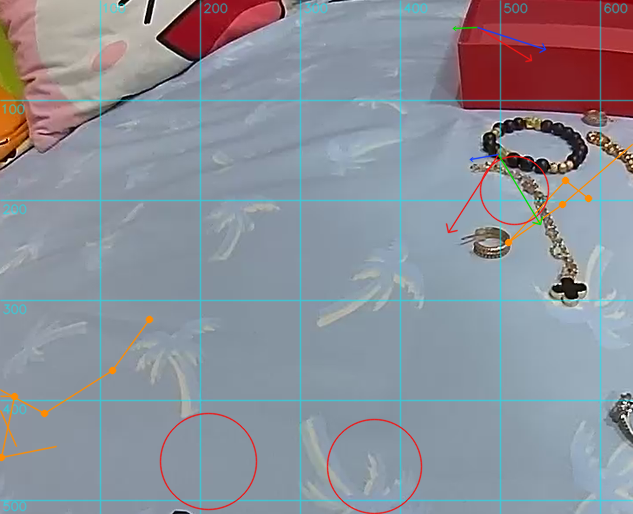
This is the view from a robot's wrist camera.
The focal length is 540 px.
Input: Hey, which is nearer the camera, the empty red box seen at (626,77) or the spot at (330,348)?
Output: That's the spot at (330,348).
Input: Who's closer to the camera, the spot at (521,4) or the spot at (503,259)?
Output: The spot at (503,259) is the nearer one.
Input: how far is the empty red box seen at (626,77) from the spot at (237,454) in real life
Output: Roughly 31.9 cm.
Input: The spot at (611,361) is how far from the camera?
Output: About 16.2 cm.
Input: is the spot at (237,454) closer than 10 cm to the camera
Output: No.
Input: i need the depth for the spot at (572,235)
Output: About 22.1 cm from the camera.
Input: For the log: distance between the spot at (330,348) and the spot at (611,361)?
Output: It's about 10.4 cm.
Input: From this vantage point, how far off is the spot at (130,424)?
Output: Maybe 19.3 cm.
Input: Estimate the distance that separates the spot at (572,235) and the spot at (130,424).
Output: 20.4 cm or so.
